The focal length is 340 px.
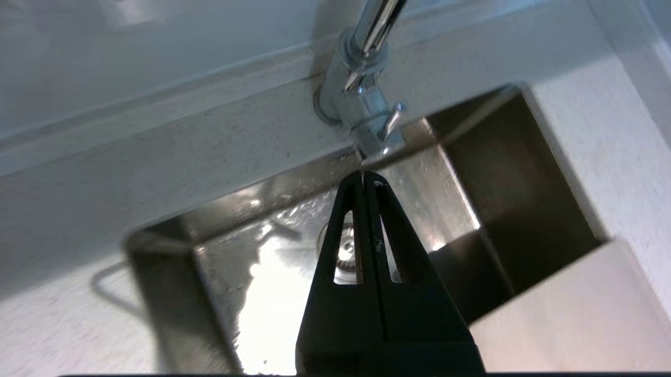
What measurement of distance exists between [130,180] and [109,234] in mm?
61

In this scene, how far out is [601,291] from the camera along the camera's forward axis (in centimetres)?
43.8

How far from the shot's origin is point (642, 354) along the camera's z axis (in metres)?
0.431

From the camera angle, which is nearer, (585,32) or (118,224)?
(118,224)

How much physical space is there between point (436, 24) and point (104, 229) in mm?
480

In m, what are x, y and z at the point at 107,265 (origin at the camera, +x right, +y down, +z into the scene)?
(-0.237, 0.074, 0.347)

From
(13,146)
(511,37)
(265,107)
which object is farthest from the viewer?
(511,37)

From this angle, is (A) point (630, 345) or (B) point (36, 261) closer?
(B) point (36, 261)

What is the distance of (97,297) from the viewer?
1.108 feet

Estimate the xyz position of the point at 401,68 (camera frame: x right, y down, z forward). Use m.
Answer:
(0.087, -0.170, 0.465)

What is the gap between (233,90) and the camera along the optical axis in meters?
0.375

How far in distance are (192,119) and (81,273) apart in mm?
196

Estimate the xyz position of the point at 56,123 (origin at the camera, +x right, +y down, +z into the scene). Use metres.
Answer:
(-0.250, -0.062, 0.300)

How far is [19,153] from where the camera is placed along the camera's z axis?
1.022ft

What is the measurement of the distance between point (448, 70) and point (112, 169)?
1.440 ft

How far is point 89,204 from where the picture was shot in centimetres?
35.6

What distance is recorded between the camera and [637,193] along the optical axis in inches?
19.04

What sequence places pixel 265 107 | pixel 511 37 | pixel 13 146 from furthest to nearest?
pixel 511 37 > pixel 265 107 > pixel 13 146

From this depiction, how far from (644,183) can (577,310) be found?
223 millimetres

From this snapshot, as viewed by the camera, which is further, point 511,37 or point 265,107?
point 511,37

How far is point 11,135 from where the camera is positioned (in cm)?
28.7

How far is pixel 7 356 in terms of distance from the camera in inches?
12.34

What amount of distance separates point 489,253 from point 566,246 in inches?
5.91
